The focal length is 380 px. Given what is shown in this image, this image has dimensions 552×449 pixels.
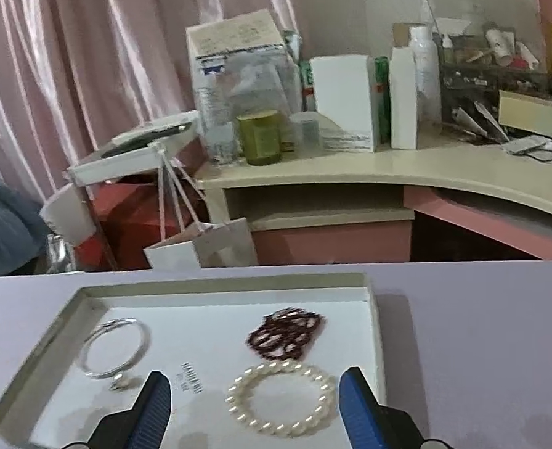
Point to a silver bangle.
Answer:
(115, 354)

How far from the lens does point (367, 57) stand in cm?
62.9

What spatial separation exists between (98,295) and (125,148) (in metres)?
0.435

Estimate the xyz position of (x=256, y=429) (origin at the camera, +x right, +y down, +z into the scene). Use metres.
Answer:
(-0.012, 0.131, 0.219)

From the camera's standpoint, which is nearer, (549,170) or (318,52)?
(549,170)

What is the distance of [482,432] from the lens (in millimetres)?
189

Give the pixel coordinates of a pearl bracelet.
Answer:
(280, 399)

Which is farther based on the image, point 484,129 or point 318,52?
point 318,52

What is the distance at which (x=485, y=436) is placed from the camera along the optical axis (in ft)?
0.609

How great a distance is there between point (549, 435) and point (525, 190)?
1.451 feet

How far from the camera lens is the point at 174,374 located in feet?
0.899

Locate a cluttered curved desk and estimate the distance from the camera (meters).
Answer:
(442,171), 0.601 meters

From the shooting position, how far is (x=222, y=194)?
0.680 meters

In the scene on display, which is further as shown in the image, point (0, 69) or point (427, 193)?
point (0, 69)

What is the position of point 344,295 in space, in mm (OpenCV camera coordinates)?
(59, 60, 320)

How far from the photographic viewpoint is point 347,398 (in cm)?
10.6

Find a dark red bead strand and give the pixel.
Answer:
(286,335)

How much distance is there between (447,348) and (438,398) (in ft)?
0.160

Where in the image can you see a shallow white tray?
(53, 406)

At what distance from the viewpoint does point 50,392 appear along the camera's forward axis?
0.871ft

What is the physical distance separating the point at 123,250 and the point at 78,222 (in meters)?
0.119

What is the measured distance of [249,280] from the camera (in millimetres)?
336
